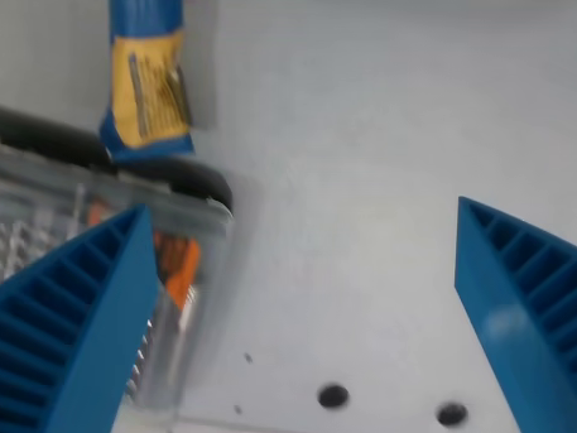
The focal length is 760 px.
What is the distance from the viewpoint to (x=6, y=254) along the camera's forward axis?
1.242ft

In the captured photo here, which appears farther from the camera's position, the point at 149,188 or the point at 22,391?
the point at 149,188

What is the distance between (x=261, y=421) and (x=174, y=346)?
86 millimetres

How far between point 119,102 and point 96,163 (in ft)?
0.176

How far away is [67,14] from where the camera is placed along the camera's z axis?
0.350 m

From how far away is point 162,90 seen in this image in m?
0.332

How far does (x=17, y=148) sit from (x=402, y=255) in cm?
19.8

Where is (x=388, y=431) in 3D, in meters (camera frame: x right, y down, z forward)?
(0.059, 0.126, 0.449)

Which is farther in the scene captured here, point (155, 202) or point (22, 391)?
point (155, 202)

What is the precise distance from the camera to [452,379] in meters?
0.433

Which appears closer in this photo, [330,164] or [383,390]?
[330,164]

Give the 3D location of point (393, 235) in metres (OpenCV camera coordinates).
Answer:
(0.055, 0.010, 0.395)

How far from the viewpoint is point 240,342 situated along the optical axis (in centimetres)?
42.5

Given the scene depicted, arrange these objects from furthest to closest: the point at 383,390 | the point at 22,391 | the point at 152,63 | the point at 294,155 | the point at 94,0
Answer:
1. the point at 383,390
2. the point at 294,155
3. the point at 94,0
4. the point at 152,63
5. the point at 22,391

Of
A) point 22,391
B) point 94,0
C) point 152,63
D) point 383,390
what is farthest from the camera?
point 383,390

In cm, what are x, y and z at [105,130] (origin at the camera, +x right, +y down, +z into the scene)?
(-8.2, -3.9, 34.6)

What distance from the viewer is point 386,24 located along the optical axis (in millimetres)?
349

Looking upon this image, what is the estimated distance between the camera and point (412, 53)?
1.162 ft

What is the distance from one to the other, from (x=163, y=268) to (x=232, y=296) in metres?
0.052

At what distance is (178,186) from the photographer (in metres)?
0.379

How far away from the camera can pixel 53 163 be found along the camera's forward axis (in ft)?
1.194

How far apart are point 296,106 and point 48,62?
0.382ft

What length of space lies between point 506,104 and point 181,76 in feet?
0.508
